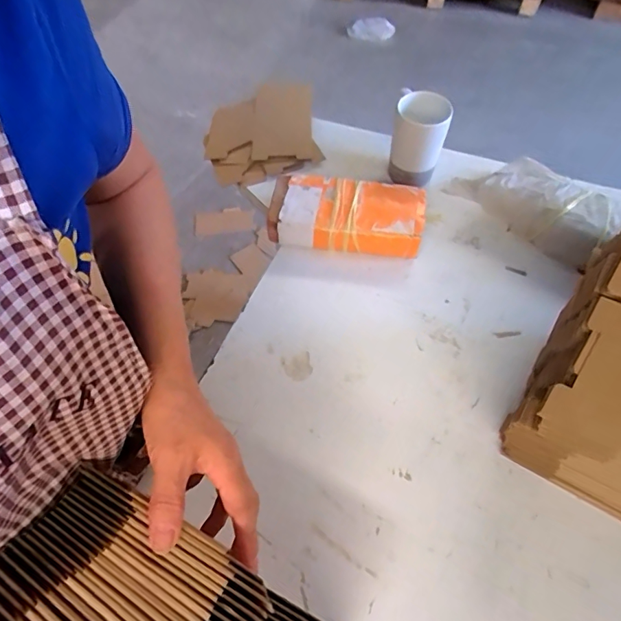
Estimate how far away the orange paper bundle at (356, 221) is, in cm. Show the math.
Edges: (269, 206), (425, 222)
Actual span ≈ 24.4 cm
Span in pixels = √((425 − 269)² + (222 − 206)²) = 157 px
Focal length ≈ 440 px
Distance = focal length × actual span / span in pixels = 440 × 24.4 / 157 = 68.4 cm
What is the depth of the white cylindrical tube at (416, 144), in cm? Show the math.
Edges: (426, 90), (410, 186)
Actual span ≈ 15.6 cm
Span in pixels = √((426 − 410)² + (186 − 90)²) = 97 px
Distance = focal length × actual span / span in pixels = 440 × 15.6 / 97 = 70.8 cm
